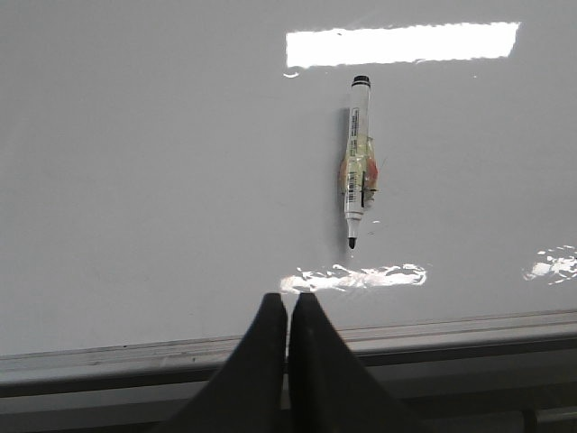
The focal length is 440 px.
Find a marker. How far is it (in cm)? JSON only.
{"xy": [359, 149], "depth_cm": 33.5}
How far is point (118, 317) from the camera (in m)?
0.316
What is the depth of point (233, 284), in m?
0.328
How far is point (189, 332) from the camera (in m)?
0.317
